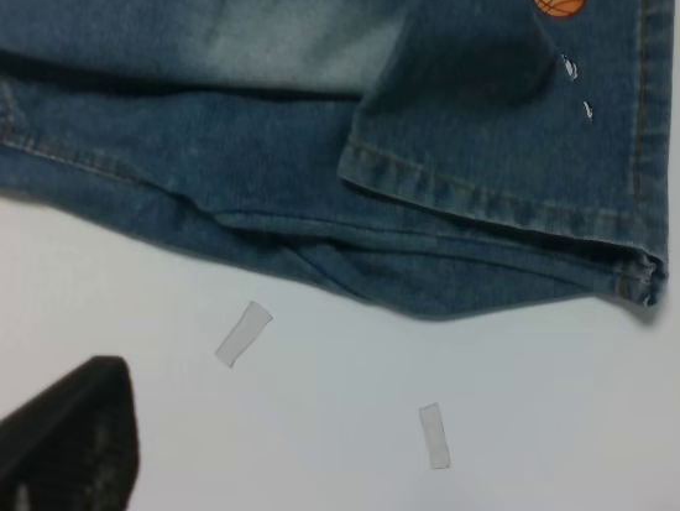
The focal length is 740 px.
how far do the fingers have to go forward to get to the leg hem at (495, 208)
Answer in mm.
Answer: 203 mm
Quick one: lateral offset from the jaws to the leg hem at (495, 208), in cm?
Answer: 4.1 cm to the right
